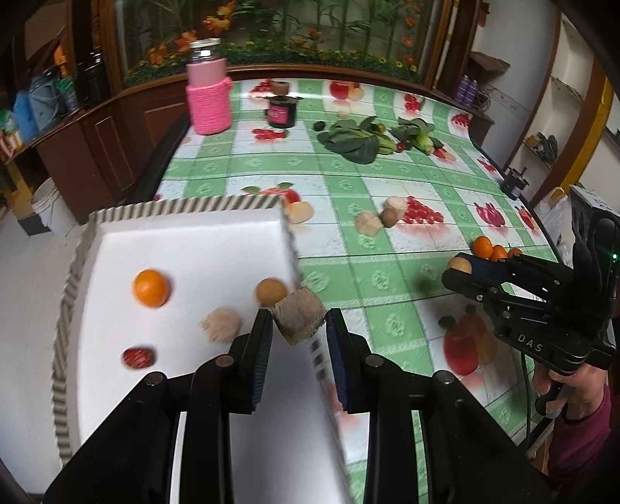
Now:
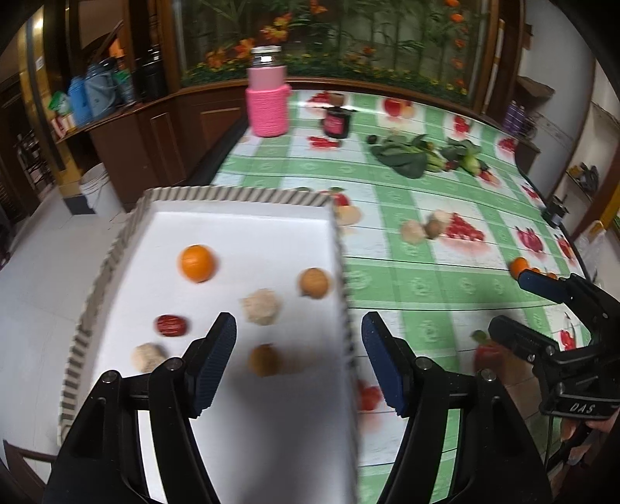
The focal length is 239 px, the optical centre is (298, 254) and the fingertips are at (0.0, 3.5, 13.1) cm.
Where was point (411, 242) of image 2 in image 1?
[367, 234]
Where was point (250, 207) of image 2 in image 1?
[197, 218]
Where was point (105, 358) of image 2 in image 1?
[86, 400]
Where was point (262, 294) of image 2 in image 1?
[220, 314]
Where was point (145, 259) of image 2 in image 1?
[101, 289]
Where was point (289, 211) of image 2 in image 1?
[237, 217]
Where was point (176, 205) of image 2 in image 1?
[122, 225]
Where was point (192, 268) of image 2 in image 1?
[148, 294]
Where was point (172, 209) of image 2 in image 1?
[119, 230]
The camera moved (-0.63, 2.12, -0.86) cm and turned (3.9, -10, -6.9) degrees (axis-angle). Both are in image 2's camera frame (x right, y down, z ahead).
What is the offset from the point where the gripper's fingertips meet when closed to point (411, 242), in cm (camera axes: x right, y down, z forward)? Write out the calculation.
Same point in image 1: (367, 234)
Lens distortion: small
Without the rotation = (367, 234) rotated by (-3.9, 10, 6.9) degrees = (416, 261)
Disparity in y = 261 - 242 = 19 px
Pixels from centre = 261 - 254 = 7 px
Depth = (focal length * move down - pixels from centre * move ahead) / disparity = (239 * 2.12 - 7 * (-0.86)) / 19 = (506.68 - (-6.02)) / 19 = 512.7 / 19 = 27.0 cm
Right of the camera ≈ 13.8 cm
Down from the camera ≈ -1.4 cm
Offset = (right, down, depth) - fingertips = (13.8, -1.4, 27.0) - (0.0, 3.5, 13.1) = (13.8, -4.9, 13.9) cm
If I closed now, would that point be between the fingertips? no
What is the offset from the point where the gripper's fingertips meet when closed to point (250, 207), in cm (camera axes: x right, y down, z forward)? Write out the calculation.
Same point in image 1: (197, 218)
Lens distortion: too large to triangulate
Estimated depth ≈ 26.5 cm
Right of the camera ≈ -5.5 cm
Down from the camera ≈ -5.3 cm
Offset = (right, down, depth) - fingertips = (-5.5, -5.3, 26.5) - (0.0, 3.5, 13.1) = (-5.5, -8.8, 13.4) cm
If I closed now, would that point be between the fingertips? no
